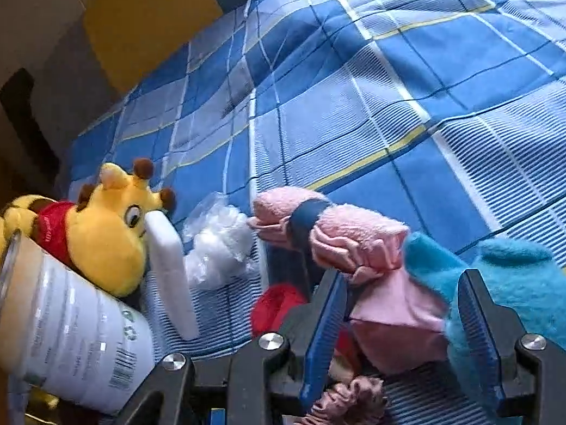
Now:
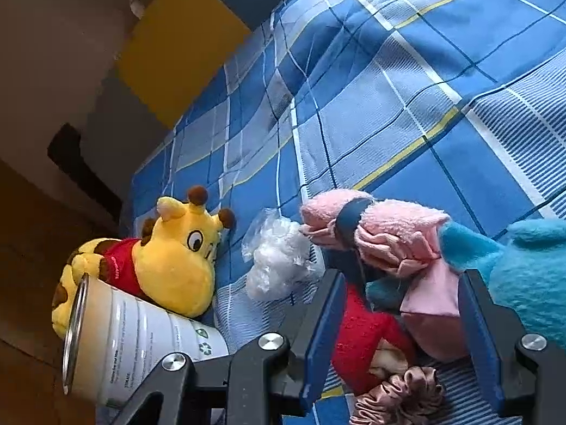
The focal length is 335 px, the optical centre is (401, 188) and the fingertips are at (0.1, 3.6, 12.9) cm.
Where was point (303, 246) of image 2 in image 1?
[246, 241]
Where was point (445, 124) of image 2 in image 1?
[410, 140]
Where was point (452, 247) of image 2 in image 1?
[415, 258]
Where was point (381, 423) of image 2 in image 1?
out of view
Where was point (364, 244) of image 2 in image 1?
[320, 246]
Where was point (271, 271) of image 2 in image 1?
[209, 260]
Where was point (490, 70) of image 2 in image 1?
[461, 96]
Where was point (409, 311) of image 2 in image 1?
[360, 319]
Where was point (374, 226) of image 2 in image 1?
[332, 229]
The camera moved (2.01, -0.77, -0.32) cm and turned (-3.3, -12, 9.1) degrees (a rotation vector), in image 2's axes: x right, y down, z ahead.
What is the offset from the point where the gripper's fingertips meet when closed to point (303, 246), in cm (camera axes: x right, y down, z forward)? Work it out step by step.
In image 1: (246, 241)
Lens distortion: too large to triangulate
Depth by eye ≈ 27.7 cm
Right of the camera ≈ -8.4 cm
Down from the camera ≈ 5.0 cm
Offset = (right, down, depth) − fingertips = (-8.4, 5.0, 27.7) − (0.1, 3.6, 12.9) = (-8.5, 1.4, 14.8) cm
Between the fingers? no
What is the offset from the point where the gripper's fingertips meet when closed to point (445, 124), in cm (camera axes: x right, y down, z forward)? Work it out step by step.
In image 1: (410, 140)
Lens distortion: small
With the camera's turn undone = (410, 140) rotated by (3.3, 12, -9.1) degrees = (472, 112)
Disparity in x = 472 − 445 = 27 px
Pixels from centre = 472 − 401 = 71 px
Depth = (focal length × move right − pixels from centre × move ahead) / disparity = (335 × 2.01 − 71 × (-0.32)) / 27 = (673.35 − (-22.72)) / 27 = 696.07 / 27 = 25.8 cm
Right of the camera = (x − centre x) × depth / focal length = (445 − 401) × 25.8 / 335 = 3.4 cm
Down from the camera = (y − centre y) × depth / focal length = (124 − 188) × 25.8 / 335 = -4.9 cm
Offset = (right, down, depth) − fingertips = (3.4, -4.9, 25.8) − (0.1, 3.6, 12.9) = (3.3, -8.5, 12.9) cm
Between the fingers? no
